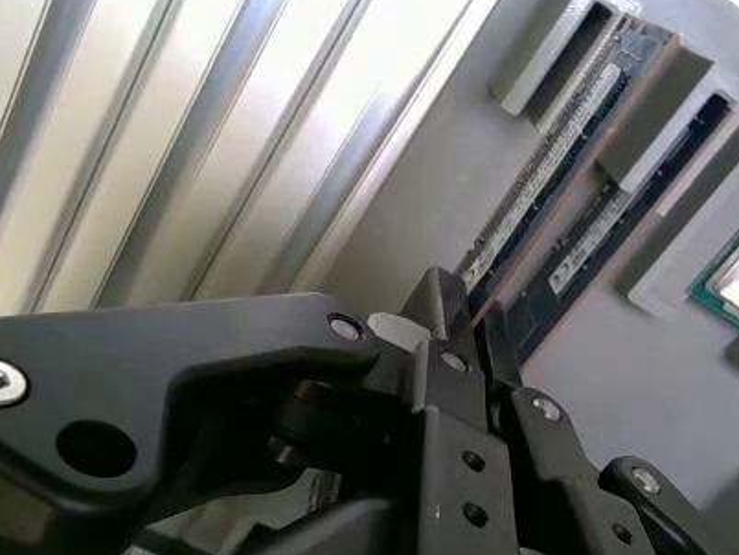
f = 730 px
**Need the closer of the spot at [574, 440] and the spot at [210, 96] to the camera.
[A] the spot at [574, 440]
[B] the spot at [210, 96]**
A

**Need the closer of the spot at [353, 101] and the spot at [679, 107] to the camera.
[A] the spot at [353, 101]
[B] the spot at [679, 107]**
B

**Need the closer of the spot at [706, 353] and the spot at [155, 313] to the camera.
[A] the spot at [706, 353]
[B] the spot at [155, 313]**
B

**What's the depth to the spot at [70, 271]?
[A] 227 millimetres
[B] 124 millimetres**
A

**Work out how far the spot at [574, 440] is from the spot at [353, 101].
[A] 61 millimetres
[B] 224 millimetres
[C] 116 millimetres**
C

